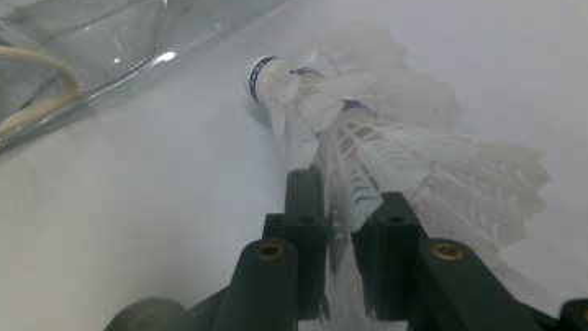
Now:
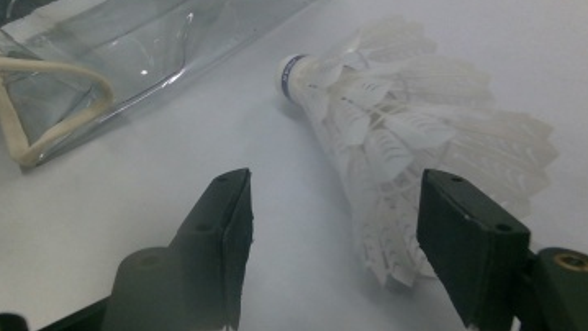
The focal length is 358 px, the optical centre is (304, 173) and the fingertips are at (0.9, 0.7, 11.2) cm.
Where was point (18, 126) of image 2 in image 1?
out of view
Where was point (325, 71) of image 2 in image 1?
[283, 84]
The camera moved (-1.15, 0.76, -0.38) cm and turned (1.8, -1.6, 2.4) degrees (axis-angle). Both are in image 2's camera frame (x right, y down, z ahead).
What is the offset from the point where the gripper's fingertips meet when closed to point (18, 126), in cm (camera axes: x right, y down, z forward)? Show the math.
Same point in image 1: out of view, so can't triangulate
Estimated depth ~ 22.8 cm
Right of the camera ~ -18.4 cm
Down from the camera ~ -3.0 cm
Offset = (right, down, depth) - fingertips = (-18.4, -3.0, 22.8) - (0.9, 0.7, 11.2) = (-19.3, -3.7, 11.6) cm
Would the fingertips close on that exact spot? no
